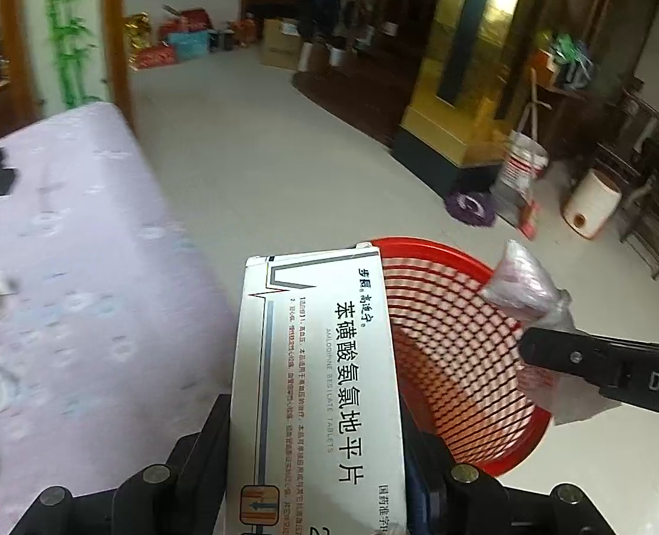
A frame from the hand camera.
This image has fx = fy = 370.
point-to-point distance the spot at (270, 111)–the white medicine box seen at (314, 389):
251.4 centimeters.
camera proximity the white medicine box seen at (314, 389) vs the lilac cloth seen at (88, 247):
The white medicine box.
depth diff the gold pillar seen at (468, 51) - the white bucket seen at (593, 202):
-40.3 centimeters.
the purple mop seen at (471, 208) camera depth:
177.3 centimeters.
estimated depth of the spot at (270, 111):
232.0 centimeters.
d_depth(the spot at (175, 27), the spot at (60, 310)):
282.5 centimeters.
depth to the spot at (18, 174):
37.5 centimeters.
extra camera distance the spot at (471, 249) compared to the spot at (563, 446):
63.1 centimeters.
